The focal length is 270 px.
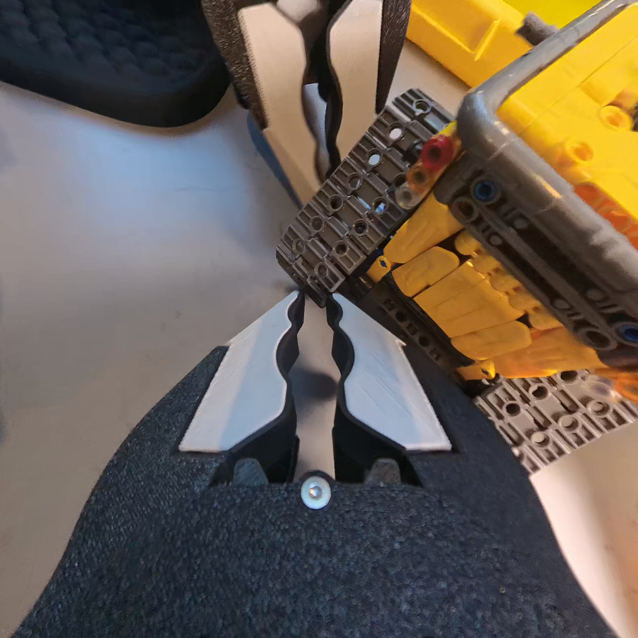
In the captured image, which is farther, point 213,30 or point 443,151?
point 213,30

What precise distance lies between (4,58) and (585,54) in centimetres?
28.8

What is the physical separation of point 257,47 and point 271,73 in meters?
0.010

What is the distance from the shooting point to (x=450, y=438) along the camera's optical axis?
2.58 inches

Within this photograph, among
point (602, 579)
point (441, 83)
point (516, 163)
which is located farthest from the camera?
point (441, 83)

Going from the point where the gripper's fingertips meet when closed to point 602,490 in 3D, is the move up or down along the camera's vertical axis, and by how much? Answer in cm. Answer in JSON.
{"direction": "down", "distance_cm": 11.7}

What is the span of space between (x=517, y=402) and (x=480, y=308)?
50 millimetres

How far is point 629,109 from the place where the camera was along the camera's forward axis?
70 mm

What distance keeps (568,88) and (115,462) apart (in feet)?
0.455

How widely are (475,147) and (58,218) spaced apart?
213 mm

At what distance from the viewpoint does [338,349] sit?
107 mm

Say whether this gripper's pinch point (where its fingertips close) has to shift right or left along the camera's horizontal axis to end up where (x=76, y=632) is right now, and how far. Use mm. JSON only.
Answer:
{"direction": "left", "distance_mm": 33}

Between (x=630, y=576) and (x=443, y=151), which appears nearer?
(x=443, y=151)

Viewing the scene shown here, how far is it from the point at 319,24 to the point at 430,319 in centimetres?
15.4

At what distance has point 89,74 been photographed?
16.3 cm

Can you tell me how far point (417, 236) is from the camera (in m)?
0.096

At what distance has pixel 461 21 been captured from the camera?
7.56 inches

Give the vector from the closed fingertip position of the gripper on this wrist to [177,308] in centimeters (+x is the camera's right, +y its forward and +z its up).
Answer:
(-8.1, 0.1, -0.9)

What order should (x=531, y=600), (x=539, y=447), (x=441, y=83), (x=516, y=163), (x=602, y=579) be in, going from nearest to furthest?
(x=531, y=600), (x=516, y=163), (x=539, y=447), (x=602, y=579), (x=441, y=83)

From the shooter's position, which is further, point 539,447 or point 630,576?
point 630,576

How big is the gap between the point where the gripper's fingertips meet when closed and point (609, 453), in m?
0.205

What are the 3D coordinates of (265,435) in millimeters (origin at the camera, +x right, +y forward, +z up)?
(-13, 67, -29)

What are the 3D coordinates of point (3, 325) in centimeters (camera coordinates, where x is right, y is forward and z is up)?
(-16.5, 14.0, -0.4)

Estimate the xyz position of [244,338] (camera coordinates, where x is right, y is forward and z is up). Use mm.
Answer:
(-27, 98, -7)

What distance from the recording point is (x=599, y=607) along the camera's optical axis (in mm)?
144

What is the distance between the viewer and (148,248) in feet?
0.526

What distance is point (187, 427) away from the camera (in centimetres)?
6.7
